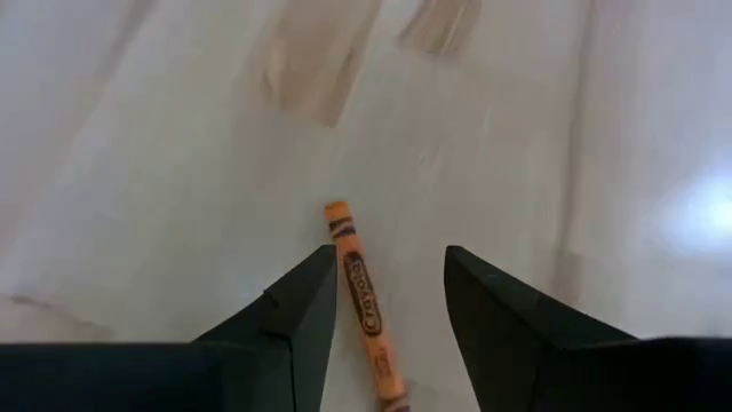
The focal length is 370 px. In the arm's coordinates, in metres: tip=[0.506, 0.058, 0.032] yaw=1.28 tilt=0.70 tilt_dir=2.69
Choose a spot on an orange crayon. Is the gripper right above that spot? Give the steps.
Orange crayon: pixel (374, 333)
Going straight down, the gripper lands at: (381, 279)
Offset right in the picture ≈ -0.003 m
Offset up in the picture ≈ -0.019 m
Picture right, in the arm's axes = (cos(yaw), sin(yaw)) = (cos(1.28), sin(1.28)) = (0.287, 0.958)
Picture up, in the arm's axes = (-sin(yaw), cos(yaw)) = (-0.958, 0.287)
Move = offset right × picture right + offset up × picture up = -0.003 × (0.287, 0.958) + (-0.019) × (-0.958, 0.287) = (0.017, -0.008) m
Goal = tip + move = (0.506, 0.058) + (0.017, -0.008) = (0.523, 0.050) m
Length of the move = √(0.017² + (-0.008)²) = 0.019 m
Lined up (within 0.02 m)? 0.019 < 0.02, so yes
